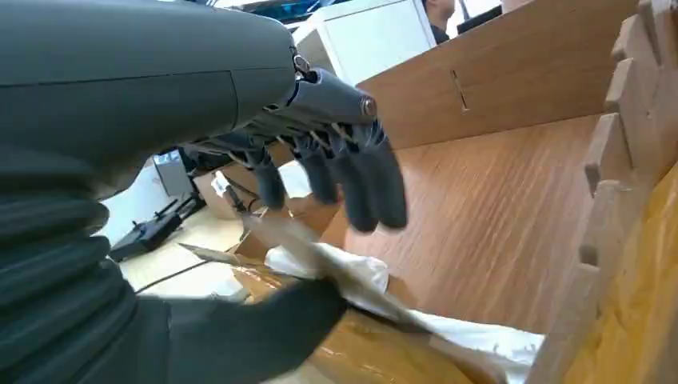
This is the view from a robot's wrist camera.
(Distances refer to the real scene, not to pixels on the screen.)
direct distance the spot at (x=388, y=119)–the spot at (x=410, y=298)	14 centimetres
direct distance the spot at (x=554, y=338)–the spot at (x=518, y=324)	6 centimetres
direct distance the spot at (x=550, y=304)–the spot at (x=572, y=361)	6 centimetres
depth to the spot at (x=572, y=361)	7 centimetres
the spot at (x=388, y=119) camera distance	26 centimetres
